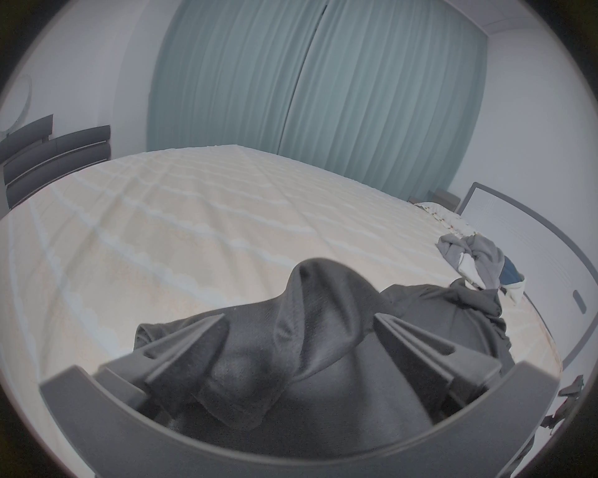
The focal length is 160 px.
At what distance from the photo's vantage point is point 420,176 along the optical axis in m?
1.283

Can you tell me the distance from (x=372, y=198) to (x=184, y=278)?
71.2 centimetres

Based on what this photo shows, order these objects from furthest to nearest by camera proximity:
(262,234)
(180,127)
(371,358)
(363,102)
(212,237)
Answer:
(180,127)
(363,102)
(262,234)
(212,237)
(371,358)

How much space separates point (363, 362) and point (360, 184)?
985 mm

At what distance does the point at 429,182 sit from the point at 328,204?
1623 mm

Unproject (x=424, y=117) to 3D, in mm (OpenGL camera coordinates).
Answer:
(1133, 1094, -985)

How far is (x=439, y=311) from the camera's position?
17.0cm

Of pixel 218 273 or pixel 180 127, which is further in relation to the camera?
pixel 180 127

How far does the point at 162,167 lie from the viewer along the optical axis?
333 millimetres

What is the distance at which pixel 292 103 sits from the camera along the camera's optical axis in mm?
1060

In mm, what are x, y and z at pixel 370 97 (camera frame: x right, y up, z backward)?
(587, 1146, -974)

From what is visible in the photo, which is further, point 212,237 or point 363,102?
point 363,102

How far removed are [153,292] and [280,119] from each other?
1460mm

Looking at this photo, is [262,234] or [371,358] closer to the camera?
[371,358]

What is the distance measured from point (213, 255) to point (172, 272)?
1.80 inches

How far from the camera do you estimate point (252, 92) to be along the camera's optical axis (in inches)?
40.61

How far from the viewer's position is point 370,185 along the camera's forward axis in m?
1.351

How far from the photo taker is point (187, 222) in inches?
7.40

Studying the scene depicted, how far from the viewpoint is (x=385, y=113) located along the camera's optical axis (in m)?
1.025

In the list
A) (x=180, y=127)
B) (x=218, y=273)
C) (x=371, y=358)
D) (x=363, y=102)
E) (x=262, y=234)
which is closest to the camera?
(x=371, y=358)

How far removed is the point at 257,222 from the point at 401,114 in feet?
5.230

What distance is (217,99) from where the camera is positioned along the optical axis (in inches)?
41.75

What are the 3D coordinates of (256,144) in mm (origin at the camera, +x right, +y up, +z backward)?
(-357, 823, -1264)
